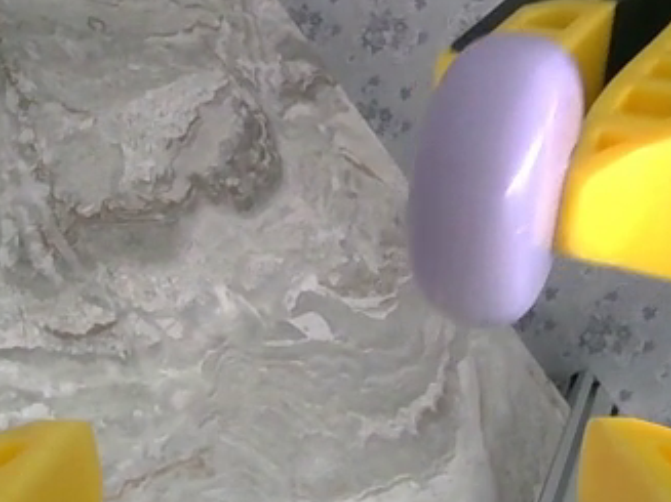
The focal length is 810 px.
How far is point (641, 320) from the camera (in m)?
0.717
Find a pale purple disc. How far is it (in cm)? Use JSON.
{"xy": [505, 113], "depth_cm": 11.8}
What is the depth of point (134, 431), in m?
0.370
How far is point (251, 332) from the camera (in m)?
0.460
